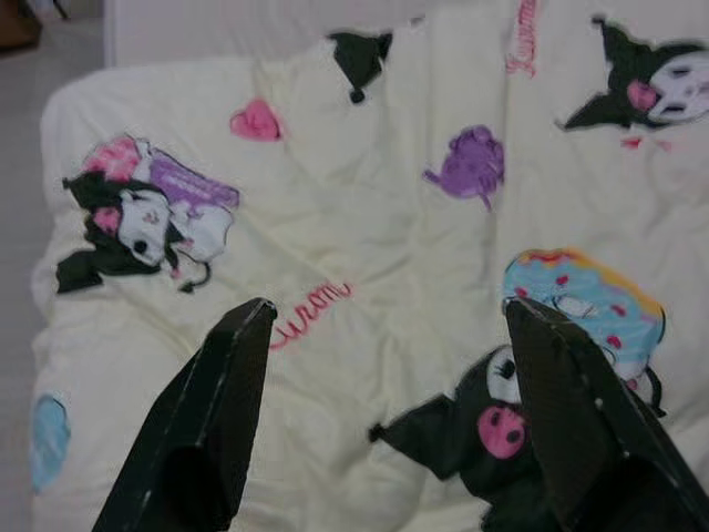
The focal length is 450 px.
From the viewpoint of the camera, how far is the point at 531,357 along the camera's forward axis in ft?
0.330

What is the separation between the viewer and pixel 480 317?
0.429 m

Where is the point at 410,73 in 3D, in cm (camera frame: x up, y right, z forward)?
(25.8, 6.9, 60.2)

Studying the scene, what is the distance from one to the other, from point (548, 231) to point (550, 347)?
422 mm

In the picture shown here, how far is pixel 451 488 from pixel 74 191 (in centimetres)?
53.5

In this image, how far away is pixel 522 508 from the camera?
0.363m

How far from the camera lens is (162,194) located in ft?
1.700

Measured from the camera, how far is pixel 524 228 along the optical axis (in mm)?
481

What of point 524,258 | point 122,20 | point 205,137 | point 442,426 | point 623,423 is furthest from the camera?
point 122,20

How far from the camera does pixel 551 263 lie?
0.454m

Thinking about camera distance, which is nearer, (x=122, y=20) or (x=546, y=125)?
(x=546, y=125)

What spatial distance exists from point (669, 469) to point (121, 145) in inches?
24.71

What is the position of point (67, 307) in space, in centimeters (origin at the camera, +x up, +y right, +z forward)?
(-4.4, -31.8, 49.3)

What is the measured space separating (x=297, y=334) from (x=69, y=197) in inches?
14.32

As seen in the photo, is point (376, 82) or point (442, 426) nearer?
point (442, 426)

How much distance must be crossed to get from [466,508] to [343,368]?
0.150m

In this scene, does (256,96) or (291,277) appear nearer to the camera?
(291,277)

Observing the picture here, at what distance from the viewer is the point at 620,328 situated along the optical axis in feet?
1.311

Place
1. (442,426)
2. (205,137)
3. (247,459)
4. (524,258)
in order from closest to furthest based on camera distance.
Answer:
(247,459) → (442,426) → (524,258) → (205,137)

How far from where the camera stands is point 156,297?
461 mm

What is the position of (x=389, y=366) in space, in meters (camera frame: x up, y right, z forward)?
(-0.089, 0.027, 0.407)

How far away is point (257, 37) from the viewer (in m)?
0.708

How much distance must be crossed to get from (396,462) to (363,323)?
0.128m
